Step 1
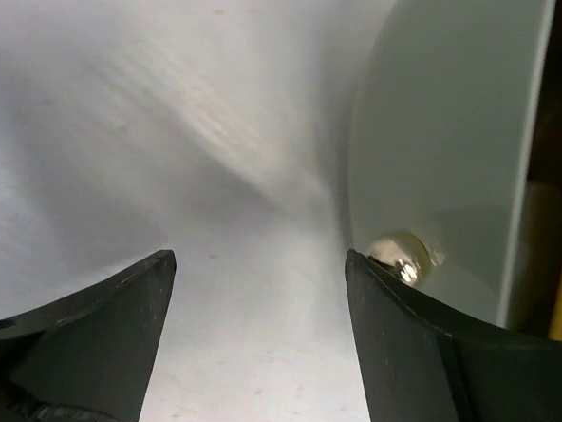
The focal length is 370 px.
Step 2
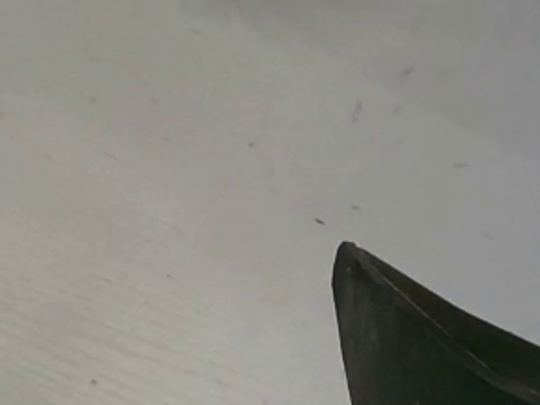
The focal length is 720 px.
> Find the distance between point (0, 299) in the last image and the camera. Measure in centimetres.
30.1
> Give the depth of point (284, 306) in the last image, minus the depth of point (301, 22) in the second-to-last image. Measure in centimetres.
18.7
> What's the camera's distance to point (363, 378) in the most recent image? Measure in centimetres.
13.4
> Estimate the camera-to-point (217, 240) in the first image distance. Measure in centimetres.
16.9
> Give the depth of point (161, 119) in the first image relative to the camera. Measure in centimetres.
14.0
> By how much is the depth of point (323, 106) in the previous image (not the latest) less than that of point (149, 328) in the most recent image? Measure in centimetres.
14.5
